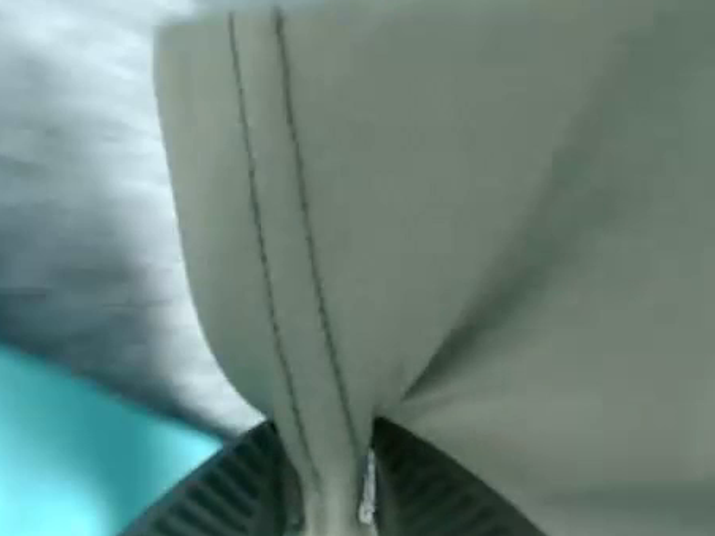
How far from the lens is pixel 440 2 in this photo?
0.397 ft

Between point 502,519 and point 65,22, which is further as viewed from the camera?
point 65,22

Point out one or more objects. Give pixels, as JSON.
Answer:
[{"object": "olive shirt", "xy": [533, 241]}]

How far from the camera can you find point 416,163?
0.418 feet

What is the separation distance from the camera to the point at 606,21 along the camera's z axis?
0.396 feet

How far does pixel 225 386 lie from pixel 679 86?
0.107 m

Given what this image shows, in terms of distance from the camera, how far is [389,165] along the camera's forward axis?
0.127 meters

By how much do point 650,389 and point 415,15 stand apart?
0.086 metres

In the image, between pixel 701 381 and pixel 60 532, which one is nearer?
pixel 60 532

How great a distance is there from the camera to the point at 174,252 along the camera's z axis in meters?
0.144

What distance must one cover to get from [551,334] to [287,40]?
7.4cm

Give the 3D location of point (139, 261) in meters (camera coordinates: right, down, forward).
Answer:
(-0.044, -0.001, 0.145)

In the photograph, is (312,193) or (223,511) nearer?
(223,511)

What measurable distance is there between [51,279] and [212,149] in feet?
0.154

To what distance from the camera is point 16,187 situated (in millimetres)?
138

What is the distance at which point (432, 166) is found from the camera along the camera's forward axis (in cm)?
12.8

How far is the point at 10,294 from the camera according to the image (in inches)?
5.81

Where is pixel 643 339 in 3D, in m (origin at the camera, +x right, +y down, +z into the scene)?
(0.056, 0.014, 0.139)
